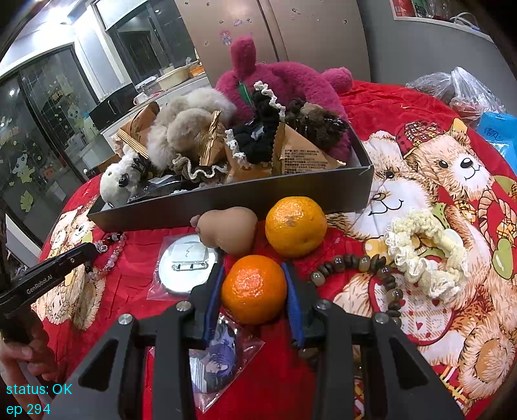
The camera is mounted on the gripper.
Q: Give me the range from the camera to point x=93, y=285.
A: 16.4 centimetres
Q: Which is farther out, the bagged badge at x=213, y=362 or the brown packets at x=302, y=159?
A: The brown packets
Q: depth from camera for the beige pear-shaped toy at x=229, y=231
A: 12.5 centimetres
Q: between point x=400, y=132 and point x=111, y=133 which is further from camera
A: Point x=111, y=133
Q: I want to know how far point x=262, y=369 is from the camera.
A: 8.6 centimetres
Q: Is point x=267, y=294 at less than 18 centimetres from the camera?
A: Yes
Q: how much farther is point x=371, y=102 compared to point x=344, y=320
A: 16.3 centimetres
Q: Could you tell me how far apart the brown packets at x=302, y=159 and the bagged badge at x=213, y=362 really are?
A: 13.9 centimetres
